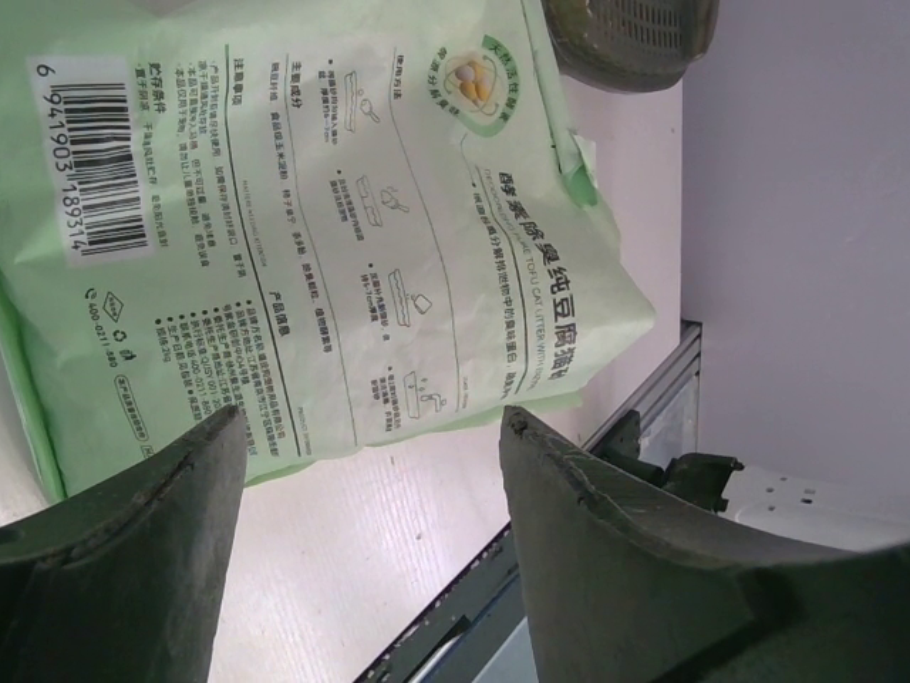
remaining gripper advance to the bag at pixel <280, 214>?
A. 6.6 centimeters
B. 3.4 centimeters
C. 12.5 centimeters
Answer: C
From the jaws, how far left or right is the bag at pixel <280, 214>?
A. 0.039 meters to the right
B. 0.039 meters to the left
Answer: B
